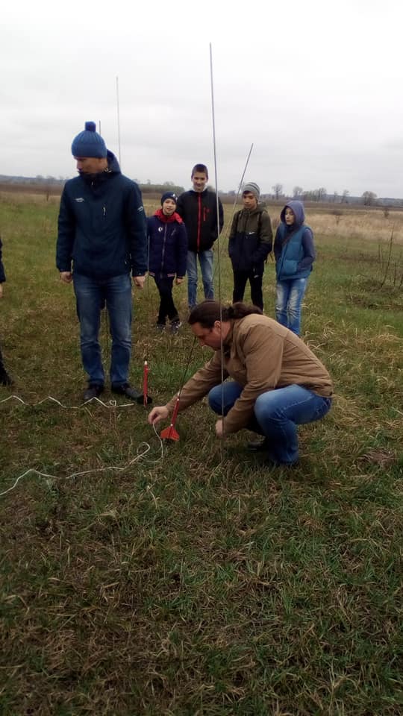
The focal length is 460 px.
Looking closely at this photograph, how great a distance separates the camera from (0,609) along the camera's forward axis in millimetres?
2082

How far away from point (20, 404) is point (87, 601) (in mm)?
2152

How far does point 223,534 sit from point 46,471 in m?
1.26

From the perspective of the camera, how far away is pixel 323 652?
1997 millimetres

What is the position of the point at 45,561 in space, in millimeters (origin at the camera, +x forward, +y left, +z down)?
(2336, 785, 1026)

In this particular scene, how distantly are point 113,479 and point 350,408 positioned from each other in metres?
2.27

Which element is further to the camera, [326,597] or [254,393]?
[254,393]

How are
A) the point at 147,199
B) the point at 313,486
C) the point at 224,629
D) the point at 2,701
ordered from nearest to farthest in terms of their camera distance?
1. the point at 2,701
2. the point at 224,629
3. the point at 313,486
4. the point at 147,199

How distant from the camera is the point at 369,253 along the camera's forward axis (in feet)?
58.1

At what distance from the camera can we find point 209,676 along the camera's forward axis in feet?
6.20

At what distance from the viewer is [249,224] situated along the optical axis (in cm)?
573

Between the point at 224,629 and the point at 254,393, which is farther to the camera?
the point at 254,393

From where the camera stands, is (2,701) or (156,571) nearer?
(2,701)

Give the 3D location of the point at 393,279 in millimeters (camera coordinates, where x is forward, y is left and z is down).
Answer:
(11258, -4670, -1914)

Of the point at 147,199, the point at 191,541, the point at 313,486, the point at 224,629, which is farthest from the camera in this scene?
the point at 147,199

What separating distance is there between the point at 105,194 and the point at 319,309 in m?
5.03

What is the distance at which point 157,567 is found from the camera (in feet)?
7.70

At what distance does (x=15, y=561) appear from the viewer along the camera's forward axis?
92.5 inches

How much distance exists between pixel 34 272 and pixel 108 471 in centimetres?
697

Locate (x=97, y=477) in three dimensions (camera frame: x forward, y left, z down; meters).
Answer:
(3.01, 0.68, 0.78)

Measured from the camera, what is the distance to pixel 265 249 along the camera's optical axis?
570cm

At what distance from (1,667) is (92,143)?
3178 millimetres

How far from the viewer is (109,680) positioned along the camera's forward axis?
185cm
